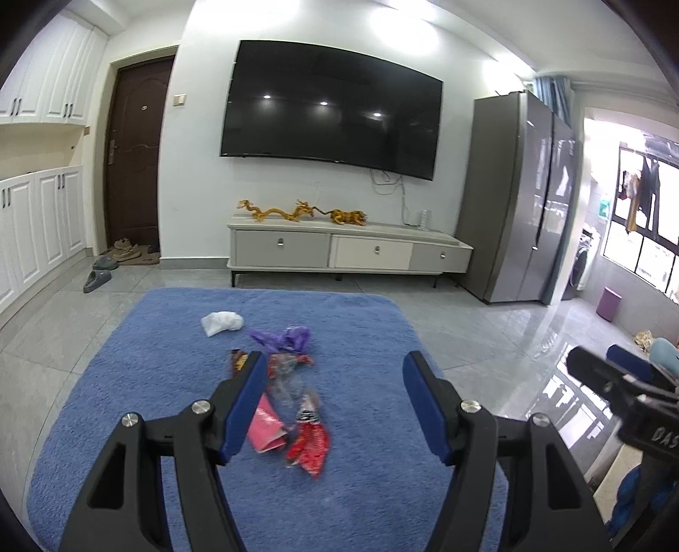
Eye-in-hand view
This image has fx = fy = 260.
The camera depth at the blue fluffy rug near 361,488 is 0.21 meters.
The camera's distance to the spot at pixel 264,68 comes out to 1.19 meters.
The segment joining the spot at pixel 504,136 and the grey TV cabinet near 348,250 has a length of 1.52 meters.
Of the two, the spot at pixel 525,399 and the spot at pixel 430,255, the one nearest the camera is the spot at pixel 525,399.
